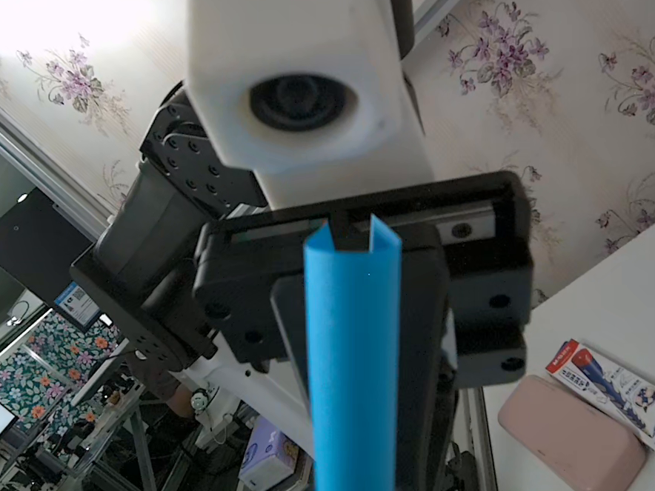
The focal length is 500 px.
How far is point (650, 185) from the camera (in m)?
0.682
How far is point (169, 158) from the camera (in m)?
0.287
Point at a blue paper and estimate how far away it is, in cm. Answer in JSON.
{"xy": [362, 477], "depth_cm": 6.5}
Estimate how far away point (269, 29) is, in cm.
8.2
